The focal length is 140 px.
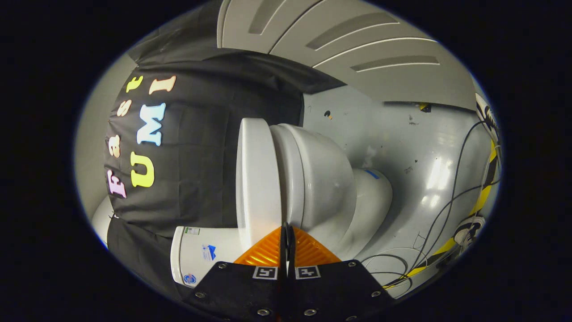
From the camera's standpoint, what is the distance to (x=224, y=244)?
404mm

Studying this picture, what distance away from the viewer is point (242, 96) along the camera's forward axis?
854mm

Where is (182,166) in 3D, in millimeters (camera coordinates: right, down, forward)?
(-752, 25, 800)

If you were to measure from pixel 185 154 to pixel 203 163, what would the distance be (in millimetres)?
157

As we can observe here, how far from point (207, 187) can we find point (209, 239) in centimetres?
61.0

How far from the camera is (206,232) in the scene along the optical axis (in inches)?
17.43

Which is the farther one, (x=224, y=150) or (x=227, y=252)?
(x=224, y=150)

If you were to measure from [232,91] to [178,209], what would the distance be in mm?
1117

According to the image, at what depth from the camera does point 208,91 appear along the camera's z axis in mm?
735

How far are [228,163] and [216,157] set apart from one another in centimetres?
10.1

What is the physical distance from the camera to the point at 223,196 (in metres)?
1.001

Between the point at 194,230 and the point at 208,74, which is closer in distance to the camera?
the point at 194,230

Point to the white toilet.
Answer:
(326,179)

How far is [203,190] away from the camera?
915mm

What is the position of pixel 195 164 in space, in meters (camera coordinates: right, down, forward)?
(-0.660, 0.014, 0.843)

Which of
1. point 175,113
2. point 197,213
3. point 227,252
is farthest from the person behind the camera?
point 197,213

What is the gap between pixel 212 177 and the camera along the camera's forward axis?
92.6 centimetres

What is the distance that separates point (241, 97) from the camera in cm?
85.1

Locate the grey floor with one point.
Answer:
[402,147]
